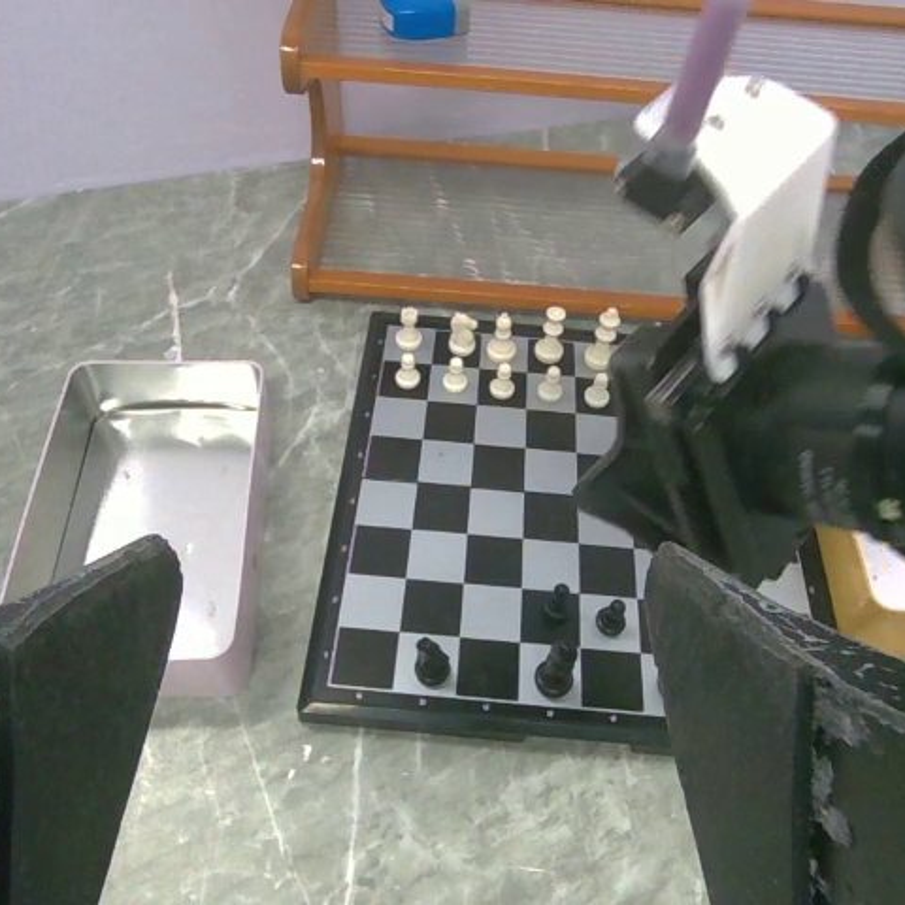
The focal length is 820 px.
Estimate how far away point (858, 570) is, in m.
0.43
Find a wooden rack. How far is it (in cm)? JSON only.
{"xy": [881, 61], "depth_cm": 54.3}
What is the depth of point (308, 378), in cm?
55.0
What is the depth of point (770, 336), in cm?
24.5
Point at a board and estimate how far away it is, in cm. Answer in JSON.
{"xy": [464, 532], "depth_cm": 46.4}
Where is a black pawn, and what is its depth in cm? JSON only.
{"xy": [553, 677], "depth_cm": 40.6}
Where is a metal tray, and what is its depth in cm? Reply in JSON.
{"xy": [153, 466], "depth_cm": 50.2}
